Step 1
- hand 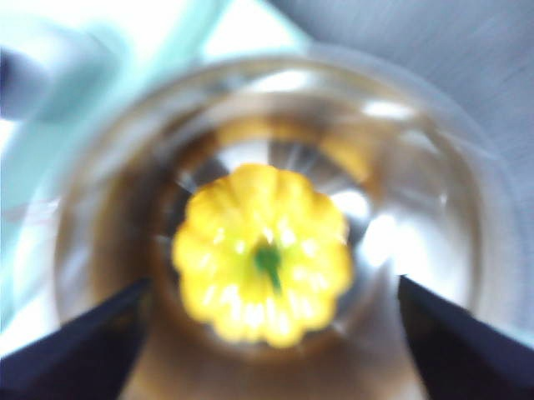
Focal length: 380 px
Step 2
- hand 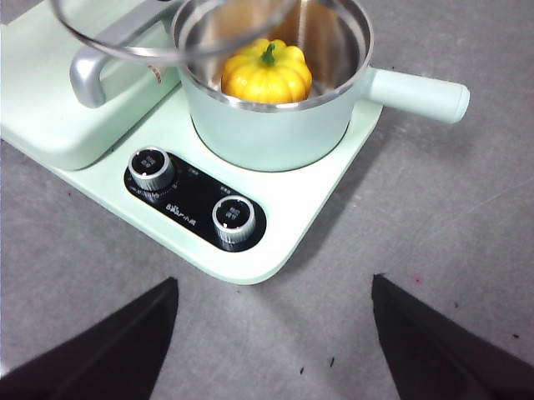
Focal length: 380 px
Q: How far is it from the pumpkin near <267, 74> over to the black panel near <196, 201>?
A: 123 millimetres.
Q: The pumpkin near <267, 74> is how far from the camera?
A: 320 millimetres.
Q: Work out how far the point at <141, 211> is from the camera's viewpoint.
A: 310 millimetres.
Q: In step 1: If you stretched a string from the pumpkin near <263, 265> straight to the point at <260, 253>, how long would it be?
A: 5 millimetres.
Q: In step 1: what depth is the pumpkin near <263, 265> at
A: 154 millimetres.
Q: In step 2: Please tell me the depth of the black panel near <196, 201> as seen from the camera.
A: 315 millimetres.
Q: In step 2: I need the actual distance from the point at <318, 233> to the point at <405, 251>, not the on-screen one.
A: 84 millimetres.
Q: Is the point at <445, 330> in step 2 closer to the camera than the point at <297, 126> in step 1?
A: Yes.
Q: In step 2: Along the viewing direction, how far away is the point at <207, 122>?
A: 303 millimetres.
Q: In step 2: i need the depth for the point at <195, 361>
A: 309 millimetres.
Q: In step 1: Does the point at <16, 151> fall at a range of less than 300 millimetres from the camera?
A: Yes.
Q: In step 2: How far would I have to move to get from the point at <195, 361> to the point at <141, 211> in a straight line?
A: 131 millimetres.
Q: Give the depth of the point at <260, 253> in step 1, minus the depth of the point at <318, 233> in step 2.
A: -213 millimetres.
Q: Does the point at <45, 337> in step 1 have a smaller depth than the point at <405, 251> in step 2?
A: Yes.
